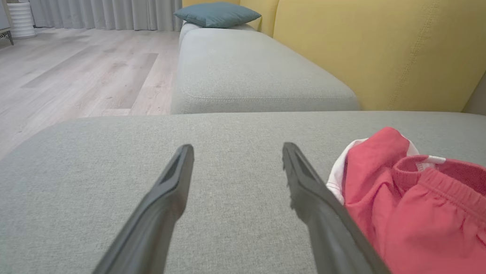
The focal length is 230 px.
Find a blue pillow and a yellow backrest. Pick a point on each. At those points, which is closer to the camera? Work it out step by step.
Blue pillow: at (223, 15), depth ≈ 156.6 cm
Yellow backrest: at (400, 31), depth ≈ 60.4 cm
Depths: 60.4 < 156.6
Closer: yellow backrest
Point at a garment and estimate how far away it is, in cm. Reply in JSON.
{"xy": [437, 213], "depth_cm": 16.8}
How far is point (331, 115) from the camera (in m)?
0.464
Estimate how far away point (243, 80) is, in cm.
66.4
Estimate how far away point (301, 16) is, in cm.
116.2
